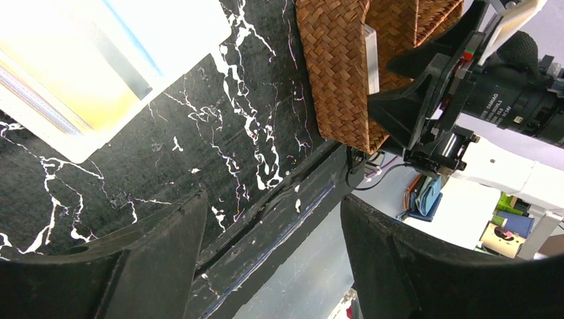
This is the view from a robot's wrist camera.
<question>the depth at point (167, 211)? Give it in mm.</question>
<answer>112 millimetres</answer>
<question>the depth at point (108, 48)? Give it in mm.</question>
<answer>183 millimetres</answer>
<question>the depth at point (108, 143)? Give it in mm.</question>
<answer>209 millimetres</answer>
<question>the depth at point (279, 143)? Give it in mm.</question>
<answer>350 millimetres</answer>
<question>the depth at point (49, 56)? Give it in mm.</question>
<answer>165 millimetres</answer>
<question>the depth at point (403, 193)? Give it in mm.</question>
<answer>829 millimetres</answer>
